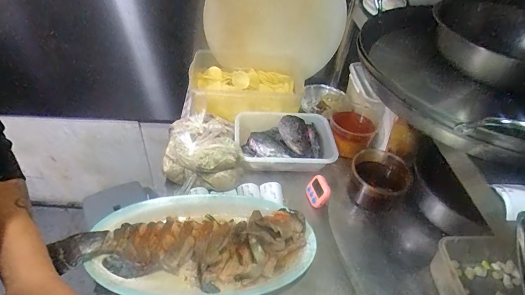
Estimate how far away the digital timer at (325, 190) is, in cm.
74.0
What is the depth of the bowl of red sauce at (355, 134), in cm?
88.8
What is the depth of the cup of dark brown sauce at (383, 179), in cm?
76.4
